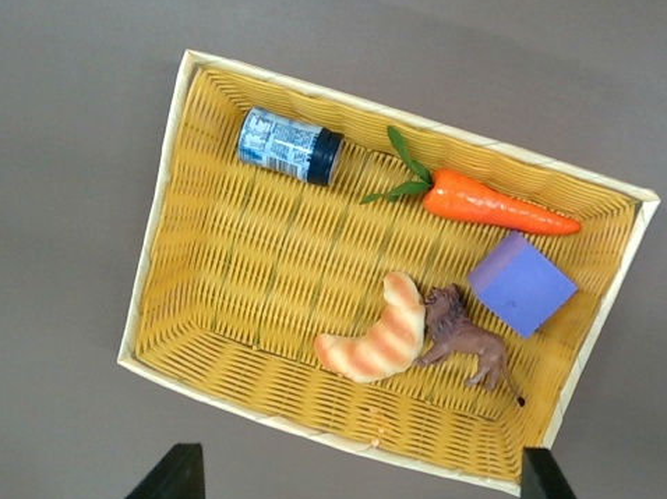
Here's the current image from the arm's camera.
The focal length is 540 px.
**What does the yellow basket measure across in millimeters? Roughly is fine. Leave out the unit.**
381

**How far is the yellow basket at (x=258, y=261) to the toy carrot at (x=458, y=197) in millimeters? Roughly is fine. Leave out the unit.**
198

